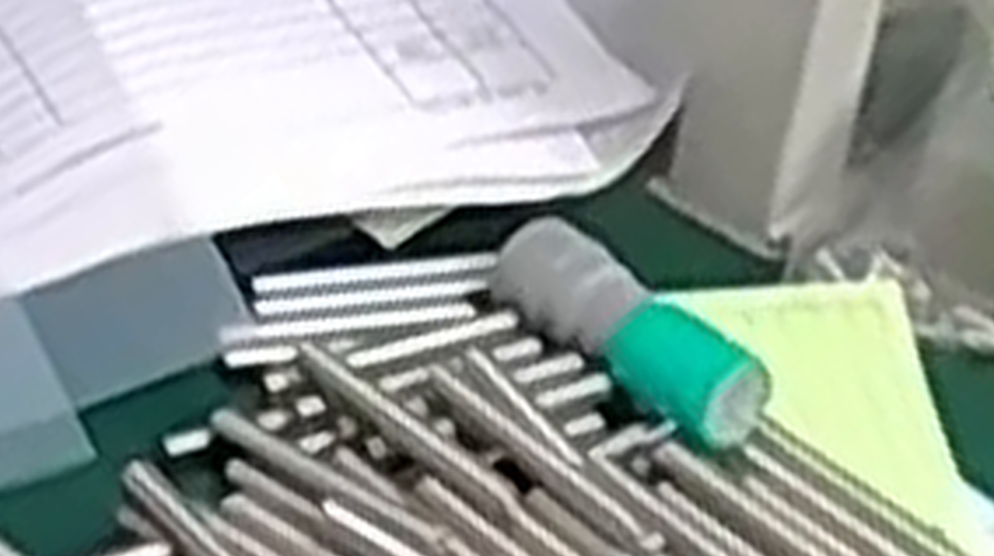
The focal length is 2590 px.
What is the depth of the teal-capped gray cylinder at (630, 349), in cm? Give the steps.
Edges: (502, 245), (757, 429)
Actual size ≈ 6.7 cm
Size in the image = √((757 − 502)² + (429 − 245)²) = 314 px
Depth = focal length × actual size ÷ size in the image = 2590 × 6.7 ÷ 314 = 55.3 cm
